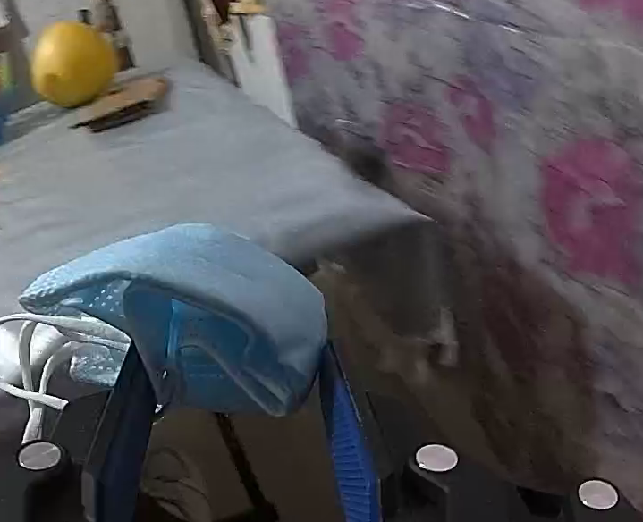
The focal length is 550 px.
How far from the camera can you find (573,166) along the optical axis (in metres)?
0.330

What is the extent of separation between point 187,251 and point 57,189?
1.275 feet

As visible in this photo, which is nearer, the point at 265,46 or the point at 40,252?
the point at 40,252

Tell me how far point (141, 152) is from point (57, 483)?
0.433 metres

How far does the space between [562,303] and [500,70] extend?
17.9 cm

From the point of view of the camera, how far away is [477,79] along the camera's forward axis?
417mm

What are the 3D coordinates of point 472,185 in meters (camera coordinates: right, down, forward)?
(0.141, -0.067, 0.495)

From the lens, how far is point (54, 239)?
0.351 metres

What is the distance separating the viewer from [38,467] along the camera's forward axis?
0.074 meters

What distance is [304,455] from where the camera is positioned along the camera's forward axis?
40.86 inches

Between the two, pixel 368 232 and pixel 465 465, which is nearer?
pixel 465 465

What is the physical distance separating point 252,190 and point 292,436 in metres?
0.849

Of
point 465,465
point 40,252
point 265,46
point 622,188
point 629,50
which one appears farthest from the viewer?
point 265,46

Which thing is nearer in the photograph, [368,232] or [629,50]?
[629,50]

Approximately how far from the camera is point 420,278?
1.228ft

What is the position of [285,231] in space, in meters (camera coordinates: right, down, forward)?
(-0.019, -0.015, 0.292)

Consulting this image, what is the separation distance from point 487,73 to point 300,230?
8.49 inches

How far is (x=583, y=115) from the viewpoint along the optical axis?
0.984ft

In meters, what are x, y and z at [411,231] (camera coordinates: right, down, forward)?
(0.054, -0.017, 0.328)

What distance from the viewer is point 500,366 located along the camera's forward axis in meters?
0.557

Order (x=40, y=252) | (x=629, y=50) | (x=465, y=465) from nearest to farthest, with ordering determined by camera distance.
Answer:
(x=465, y=465) < (x=629, y=50) < (x=40, y=252)

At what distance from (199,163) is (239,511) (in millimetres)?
636

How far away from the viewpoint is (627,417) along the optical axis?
31.9cm
